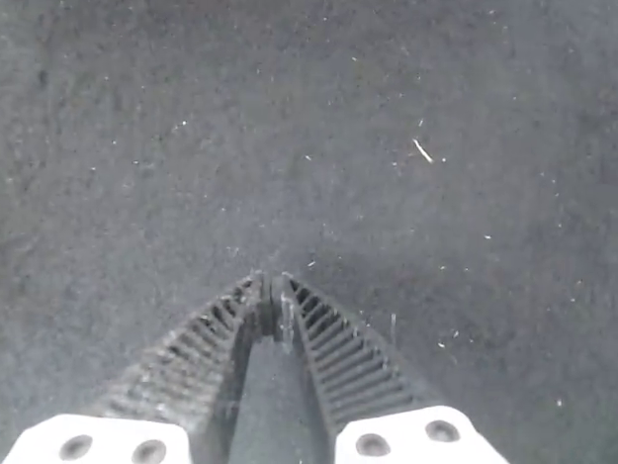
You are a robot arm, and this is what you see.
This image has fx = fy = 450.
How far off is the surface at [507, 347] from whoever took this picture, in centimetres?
13 cm
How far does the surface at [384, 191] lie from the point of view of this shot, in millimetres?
139 mm
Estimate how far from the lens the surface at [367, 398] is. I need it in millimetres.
86 mm
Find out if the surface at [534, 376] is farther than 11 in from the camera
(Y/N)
N
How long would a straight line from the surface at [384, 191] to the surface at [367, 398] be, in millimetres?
70 mm
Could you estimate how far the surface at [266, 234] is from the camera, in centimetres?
14 cm
